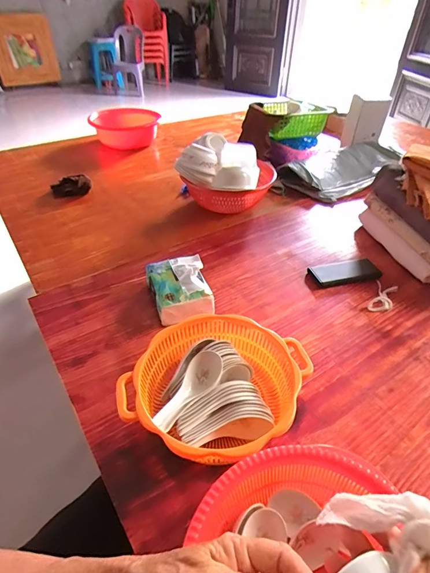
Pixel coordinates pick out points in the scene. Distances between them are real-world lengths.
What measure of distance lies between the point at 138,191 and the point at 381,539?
3.324 feet

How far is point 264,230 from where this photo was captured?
0.911m

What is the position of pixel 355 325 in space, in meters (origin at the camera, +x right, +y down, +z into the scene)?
(0.263, 0.073, 0.648)

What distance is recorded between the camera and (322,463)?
0.374 metres

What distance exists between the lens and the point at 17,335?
1387 mm

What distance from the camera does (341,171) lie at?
1129mm

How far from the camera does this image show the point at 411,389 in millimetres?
543

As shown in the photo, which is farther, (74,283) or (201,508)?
(74,283)

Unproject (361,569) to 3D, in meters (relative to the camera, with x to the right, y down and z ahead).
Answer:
(0.093, 0.179, 0.219)

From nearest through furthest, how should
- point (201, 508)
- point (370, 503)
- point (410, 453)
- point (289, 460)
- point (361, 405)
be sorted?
point (370, 503)
point (201, 508)
point (289, 460)
point (410, 453)
point (361, 405)

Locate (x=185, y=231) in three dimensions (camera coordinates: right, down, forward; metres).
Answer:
(-0.075, -0.142, 0.892)

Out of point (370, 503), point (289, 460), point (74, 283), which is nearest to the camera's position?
point (370, 503)

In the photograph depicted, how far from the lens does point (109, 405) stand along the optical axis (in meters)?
0.520

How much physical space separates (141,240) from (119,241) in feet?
0.173

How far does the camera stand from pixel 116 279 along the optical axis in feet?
2.456

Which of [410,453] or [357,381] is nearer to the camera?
[410,453]

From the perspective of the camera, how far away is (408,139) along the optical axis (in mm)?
1621

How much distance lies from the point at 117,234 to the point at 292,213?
0.486 metres

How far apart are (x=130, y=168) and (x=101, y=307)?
0.744 meters

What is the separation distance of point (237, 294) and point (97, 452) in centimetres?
38.2

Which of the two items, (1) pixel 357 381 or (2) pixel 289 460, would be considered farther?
(1) pixel 357 381

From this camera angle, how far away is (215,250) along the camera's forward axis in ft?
2.751

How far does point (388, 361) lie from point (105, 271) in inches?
23.13
